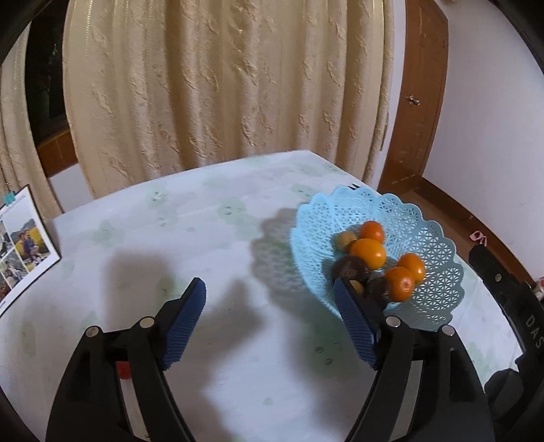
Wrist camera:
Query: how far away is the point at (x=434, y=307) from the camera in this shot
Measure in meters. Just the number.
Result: 0.160
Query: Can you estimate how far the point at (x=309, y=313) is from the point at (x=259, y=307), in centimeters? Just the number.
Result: 5.2
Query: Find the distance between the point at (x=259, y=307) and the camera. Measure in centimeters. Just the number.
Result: 20.3
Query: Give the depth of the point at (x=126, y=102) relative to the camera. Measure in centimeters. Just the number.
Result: 36.4
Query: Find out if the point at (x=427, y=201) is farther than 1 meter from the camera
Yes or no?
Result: yes
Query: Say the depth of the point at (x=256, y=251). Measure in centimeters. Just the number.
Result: 26.1
